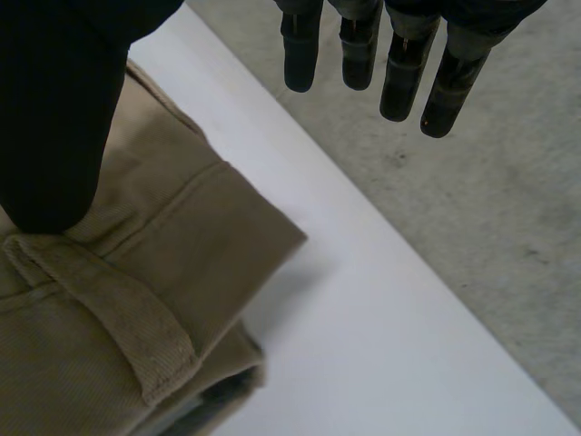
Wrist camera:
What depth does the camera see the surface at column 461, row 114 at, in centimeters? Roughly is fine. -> 46
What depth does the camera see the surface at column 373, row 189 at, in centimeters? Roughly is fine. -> 52
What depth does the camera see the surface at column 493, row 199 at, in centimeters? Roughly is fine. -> 46
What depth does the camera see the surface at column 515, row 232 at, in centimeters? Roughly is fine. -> 45
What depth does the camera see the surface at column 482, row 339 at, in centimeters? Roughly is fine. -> 45
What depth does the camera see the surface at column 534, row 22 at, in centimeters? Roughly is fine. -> 42
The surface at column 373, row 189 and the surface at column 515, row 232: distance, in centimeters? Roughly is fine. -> 19
